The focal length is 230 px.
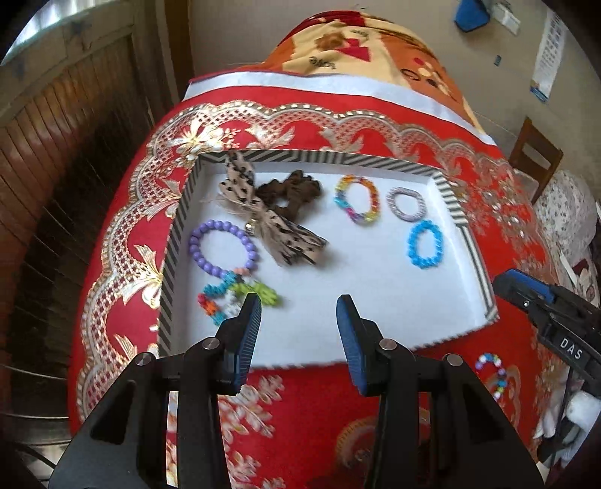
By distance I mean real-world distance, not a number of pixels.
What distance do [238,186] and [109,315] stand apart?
20.0cm

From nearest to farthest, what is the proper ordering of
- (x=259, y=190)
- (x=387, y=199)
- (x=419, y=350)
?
(x=419, y=350) → (x=259, y=190) → (x=387, y=199)

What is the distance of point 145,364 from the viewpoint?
63 mm

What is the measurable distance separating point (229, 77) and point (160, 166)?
0.678ft

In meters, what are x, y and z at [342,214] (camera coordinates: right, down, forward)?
(0.051, -0.037, 0.261)

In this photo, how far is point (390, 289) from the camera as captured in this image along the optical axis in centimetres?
22.1

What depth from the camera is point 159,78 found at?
41.8cm

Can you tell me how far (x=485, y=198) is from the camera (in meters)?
0.325

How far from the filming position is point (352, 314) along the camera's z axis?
3.85 inches

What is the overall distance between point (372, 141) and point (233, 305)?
12.15 inches

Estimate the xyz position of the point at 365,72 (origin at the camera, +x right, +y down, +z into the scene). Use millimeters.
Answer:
(132, -335, 341)

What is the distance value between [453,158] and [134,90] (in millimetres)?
712

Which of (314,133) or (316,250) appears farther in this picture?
(314,133)

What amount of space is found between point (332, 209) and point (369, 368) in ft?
0.694

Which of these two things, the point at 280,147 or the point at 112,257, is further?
the point at 280,147

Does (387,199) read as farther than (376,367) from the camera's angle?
Yes

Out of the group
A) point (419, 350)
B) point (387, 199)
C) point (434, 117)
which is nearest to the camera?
point (419, 350)

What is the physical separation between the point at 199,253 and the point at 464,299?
30.3cm

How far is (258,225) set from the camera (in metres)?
0.227

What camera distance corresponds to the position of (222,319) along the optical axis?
185 mm

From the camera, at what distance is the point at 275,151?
256mm

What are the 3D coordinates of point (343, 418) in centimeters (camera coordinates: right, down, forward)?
(4.0, 14.9, 15.8)

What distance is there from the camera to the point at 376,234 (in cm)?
25.2
